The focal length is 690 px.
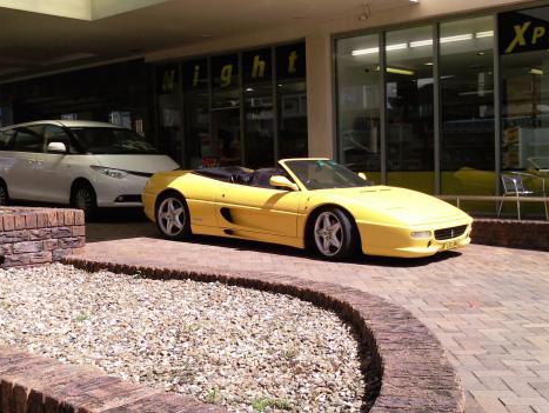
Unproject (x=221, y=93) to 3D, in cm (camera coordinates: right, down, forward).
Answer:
(-123, -262, 1592)

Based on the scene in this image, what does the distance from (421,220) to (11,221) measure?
13.7 ft

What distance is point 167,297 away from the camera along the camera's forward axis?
4.85 m

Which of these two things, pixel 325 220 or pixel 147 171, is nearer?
pixel 325 220

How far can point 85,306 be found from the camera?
15.1 ft

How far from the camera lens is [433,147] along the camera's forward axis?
487 inches

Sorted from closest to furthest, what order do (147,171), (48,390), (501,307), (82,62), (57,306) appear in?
(48,390) < (57,306) < (501,307) < (147,171) < (82,62)

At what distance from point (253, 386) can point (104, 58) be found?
16.0 metres

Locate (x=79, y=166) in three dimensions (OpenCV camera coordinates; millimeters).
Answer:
(-3342, -685, 11765)

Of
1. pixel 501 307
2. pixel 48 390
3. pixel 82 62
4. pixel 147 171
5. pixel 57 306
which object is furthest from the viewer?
pixel 82 62

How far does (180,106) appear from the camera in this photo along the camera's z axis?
16.8 metres

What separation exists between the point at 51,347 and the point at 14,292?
1.65 metres

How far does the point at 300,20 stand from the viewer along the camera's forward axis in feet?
44.4

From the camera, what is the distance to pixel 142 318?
4241 millimetres

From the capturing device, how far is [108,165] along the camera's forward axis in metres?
11.6

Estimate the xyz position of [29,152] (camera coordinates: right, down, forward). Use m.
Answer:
(-4.63, -1.02, 13.02)

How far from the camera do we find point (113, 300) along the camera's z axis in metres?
4.75

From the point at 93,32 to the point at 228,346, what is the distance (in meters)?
11.8

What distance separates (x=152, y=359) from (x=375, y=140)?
10.2 meters

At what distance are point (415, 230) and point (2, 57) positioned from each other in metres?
13.6

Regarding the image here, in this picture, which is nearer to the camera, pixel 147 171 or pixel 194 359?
pixel 194 359

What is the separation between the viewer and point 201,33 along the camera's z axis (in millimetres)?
14565

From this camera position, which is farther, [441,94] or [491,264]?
[441,94]
